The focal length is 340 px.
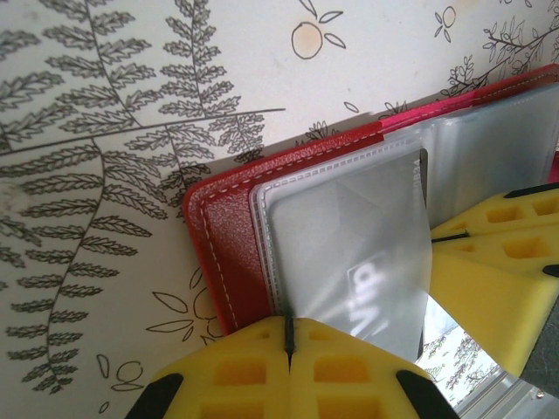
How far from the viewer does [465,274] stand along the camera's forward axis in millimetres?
100

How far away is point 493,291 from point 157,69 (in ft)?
0.327

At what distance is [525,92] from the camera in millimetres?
127

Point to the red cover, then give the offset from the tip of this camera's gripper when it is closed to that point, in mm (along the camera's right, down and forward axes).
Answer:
(228,253), offset (-14, -24, -15)

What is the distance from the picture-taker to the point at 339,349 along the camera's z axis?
71 millimetres

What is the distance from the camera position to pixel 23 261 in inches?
2.40

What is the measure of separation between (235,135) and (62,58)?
0.110 ft

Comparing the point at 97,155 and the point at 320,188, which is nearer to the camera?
the point at 97,155

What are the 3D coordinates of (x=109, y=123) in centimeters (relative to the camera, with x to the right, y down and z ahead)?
(-3.1, -1.6, 6.2)

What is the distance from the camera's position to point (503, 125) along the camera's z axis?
4.79 inches

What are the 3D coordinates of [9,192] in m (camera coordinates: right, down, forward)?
(-0.046, -0.003, 0.057)

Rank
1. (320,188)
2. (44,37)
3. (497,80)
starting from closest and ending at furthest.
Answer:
(44,37) < (320,188) < (497,80)

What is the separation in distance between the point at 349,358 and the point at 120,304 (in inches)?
1.97

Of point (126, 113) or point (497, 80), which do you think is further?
point (497, 80)

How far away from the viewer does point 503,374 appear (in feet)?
0.782

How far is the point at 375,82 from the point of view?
0.302ft

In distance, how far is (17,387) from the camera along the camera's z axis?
0.220 feet

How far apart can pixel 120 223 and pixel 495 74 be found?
13.2 centimetres
